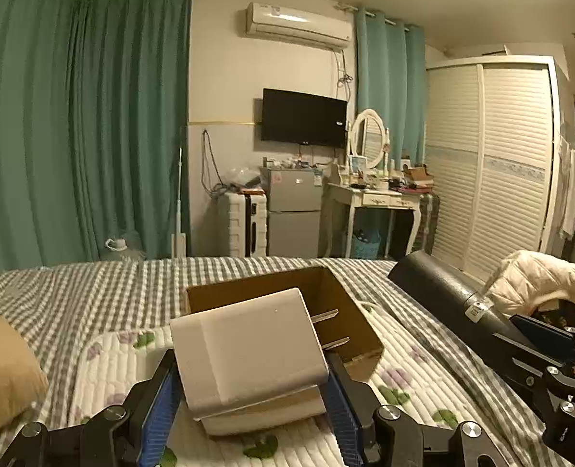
pixel of the open cardboard box: (354, 317)
